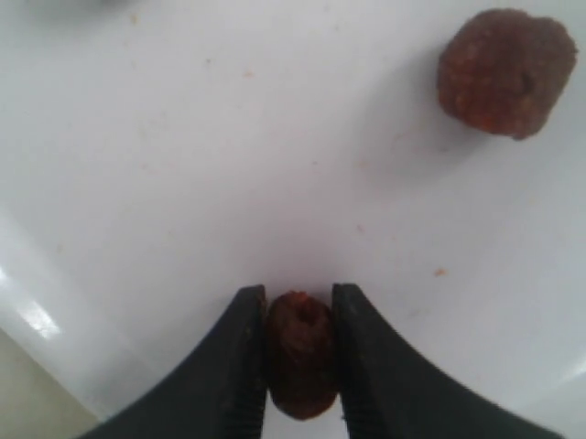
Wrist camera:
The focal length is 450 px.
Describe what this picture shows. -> Two dark fingers of a gripper hold a small reddish-brown lump over a white dish or tray, with another lump and some crumbs lying on it.
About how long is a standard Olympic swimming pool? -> An Olympic swimming pool is 50 metres long.
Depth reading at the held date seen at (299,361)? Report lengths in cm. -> 10.6
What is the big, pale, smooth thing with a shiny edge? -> It looks like a white dish or tray.
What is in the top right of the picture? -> It is a reddish-brown, rounded lump that looks like a piece of food.
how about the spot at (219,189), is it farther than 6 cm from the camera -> yes
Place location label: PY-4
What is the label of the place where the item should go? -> PY-4
